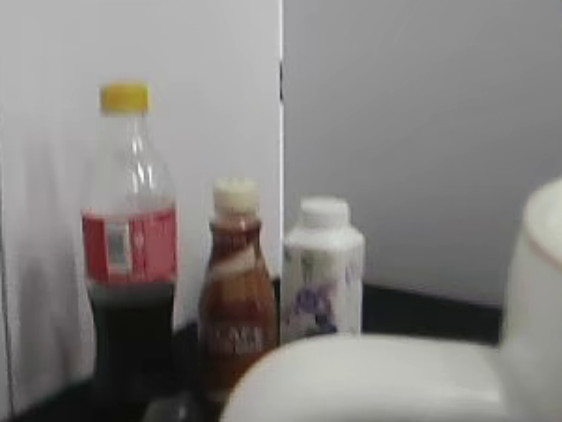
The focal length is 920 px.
Q1. How far is the cola bottle from me, looking through this camera? No need to be exact. Tell me briefly.
A1. Around 57cm.

Q2. Could you figure out which of point (322, 111) and point (107, 251) is farther away? Tell me briefly.
A2. Looks like point (322, 111).

Q3. Straight-line distance, the brown drink bottle near (236, 294) to point (6, 247)? No need to be exact. Tell me briefly.
A3. Around 16cm, point to point.

